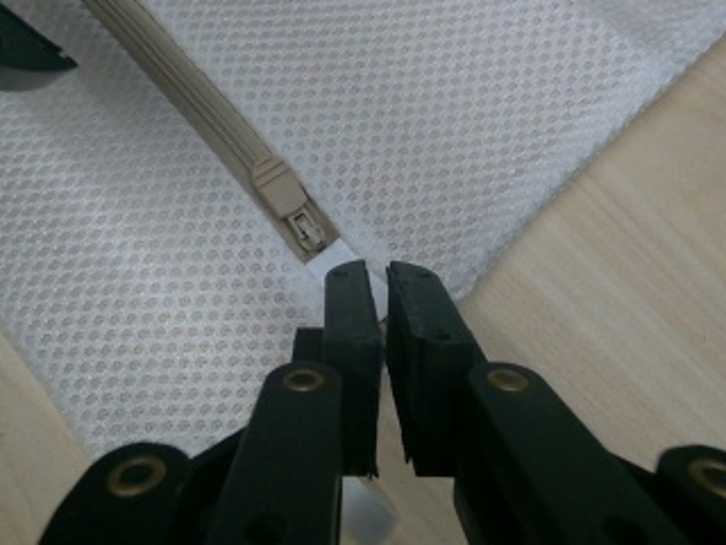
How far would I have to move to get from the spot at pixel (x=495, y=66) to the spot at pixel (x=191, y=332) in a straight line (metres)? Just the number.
0.117
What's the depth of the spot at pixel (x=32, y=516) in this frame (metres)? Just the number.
0.118
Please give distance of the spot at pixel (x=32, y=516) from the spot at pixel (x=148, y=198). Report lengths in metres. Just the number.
0.087
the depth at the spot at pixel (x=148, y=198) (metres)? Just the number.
0.136
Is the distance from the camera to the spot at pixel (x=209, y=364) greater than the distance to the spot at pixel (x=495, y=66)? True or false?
false
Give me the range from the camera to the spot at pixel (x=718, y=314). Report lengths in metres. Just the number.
0.137
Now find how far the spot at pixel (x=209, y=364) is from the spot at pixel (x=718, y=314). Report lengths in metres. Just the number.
0.135
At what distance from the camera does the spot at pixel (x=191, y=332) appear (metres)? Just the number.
0.128
